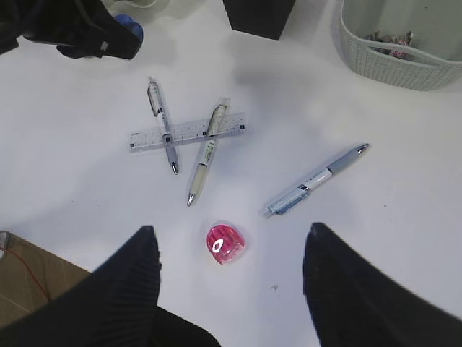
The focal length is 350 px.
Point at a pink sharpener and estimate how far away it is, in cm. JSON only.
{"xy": [225, 242], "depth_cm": 40.5}
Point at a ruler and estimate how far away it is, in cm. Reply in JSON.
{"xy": [193, 131], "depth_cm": 46.4}
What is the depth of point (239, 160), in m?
0.45
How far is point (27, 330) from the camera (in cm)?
6.4
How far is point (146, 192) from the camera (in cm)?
46.2
